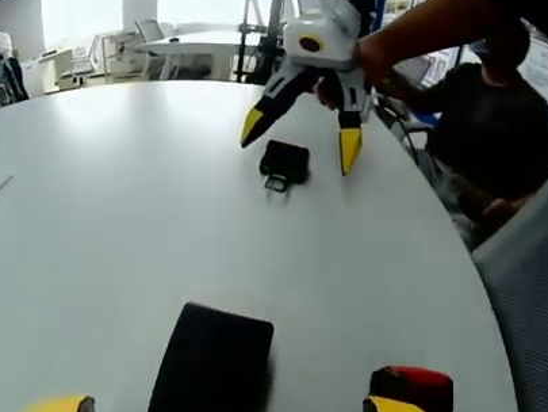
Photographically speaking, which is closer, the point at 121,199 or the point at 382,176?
the point at 121,199

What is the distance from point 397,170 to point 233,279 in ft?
0.963

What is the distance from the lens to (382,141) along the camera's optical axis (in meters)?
0.454

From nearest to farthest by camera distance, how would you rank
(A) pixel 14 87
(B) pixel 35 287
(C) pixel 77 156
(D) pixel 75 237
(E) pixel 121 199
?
(B) pixel 35 287 < (D) pixel 75 237 < (E) pixel 121 199 < (C) pixel 77 156 < (A) pixel 14 87

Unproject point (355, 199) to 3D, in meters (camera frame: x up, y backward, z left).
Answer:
(0.008, -0.289, -0.084)

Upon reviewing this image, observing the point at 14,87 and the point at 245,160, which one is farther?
the point at 14,87

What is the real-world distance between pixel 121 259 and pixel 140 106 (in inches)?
14.25

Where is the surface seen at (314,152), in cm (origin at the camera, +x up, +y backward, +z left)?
(6.9, -36.0, -5.2)

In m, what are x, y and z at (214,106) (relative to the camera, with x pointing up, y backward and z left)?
(0.170, -0.457, 0.093)

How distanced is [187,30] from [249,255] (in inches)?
174.90

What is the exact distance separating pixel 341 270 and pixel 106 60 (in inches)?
185.33

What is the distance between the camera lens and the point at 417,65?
1.708 m

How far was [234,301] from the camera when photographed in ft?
0.559

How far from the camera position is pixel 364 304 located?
0.186 metres

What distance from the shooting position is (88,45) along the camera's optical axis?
3303 millimetres

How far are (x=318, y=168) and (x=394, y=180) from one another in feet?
0.341

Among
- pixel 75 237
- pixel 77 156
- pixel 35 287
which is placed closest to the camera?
pixel 35 287

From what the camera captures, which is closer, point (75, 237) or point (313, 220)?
point (75, 237)

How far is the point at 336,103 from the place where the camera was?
33.1cm

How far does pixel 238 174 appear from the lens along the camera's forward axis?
28.9 centimetres

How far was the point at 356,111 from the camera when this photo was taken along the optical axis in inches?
11.50

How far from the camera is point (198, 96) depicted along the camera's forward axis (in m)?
0.500

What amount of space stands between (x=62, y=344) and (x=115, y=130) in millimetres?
318
